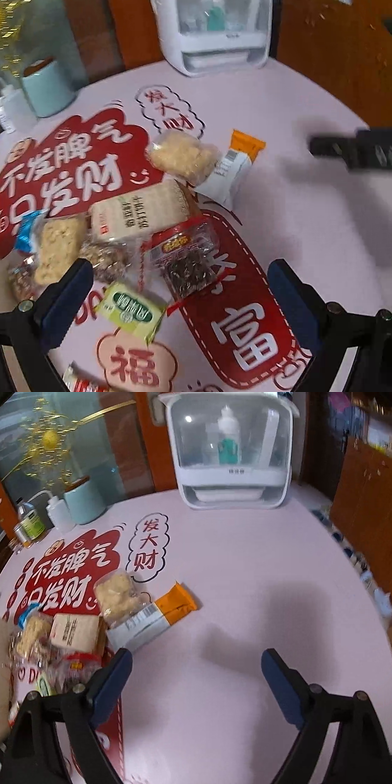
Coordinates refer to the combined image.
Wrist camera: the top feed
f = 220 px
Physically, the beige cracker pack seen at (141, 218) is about 0.12 m in length.
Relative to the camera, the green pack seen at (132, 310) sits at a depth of 0.19 m.
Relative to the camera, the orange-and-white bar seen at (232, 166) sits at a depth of 0.27 m.
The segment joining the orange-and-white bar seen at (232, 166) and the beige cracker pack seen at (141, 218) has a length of 0.13 m.
